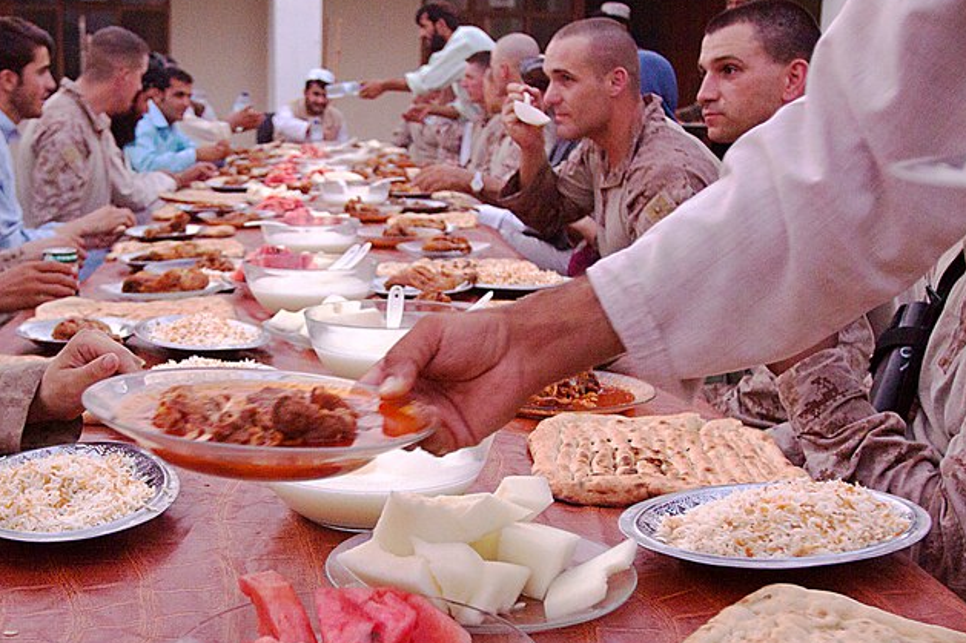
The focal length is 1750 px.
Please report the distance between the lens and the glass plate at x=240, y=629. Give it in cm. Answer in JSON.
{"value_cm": 114.0}
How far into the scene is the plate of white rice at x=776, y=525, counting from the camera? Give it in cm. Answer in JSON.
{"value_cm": 136.8}
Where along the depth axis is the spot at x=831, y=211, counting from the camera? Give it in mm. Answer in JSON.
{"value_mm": 1221}
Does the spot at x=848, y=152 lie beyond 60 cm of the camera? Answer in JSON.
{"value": true}
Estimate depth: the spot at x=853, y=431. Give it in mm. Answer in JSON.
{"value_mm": 1788}
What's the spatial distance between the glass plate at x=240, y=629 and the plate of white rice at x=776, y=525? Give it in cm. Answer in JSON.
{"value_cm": 46.4}
